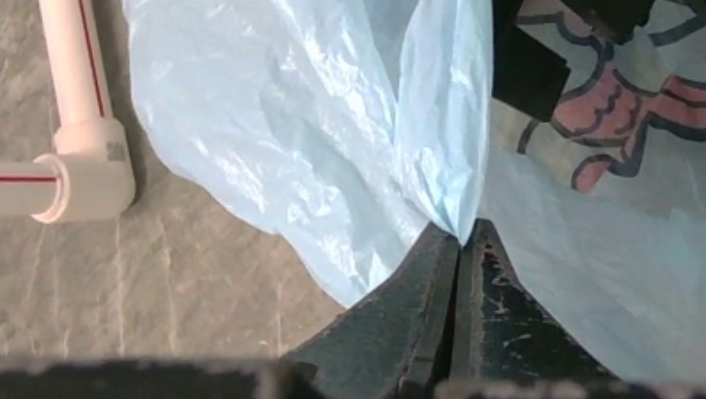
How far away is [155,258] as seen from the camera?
1.424 feet

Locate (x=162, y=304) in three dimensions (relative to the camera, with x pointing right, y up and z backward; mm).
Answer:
(-97, -54, -431)

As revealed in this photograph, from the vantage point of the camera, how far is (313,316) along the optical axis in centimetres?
37.6

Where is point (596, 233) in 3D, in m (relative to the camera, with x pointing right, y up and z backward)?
(0.096, -0.014, -0.292)

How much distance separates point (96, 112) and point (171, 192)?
2.22 inches

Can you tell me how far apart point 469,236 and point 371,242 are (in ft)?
0.17

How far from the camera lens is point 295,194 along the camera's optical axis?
0.628ft

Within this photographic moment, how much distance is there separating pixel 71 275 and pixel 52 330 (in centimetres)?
3.5

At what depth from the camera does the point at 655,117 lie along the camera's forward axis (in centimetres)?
27.5

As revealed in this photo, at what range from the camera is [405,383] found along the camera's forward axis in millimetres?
73

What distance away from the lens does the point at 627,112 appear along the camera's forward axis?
0.922 feet

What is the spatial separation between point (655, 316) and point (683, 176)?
55mm

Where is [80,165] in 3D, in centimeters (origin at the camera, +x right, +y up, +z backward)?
(-13.1, 1.8, -40.7)

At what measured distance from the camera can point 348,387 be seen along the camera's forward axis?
0.241 feet

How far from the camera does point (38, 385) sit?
1.48 inches

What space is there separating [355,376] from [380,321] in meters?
0.02

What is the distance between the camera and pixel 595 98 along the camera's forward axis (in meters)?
0.29
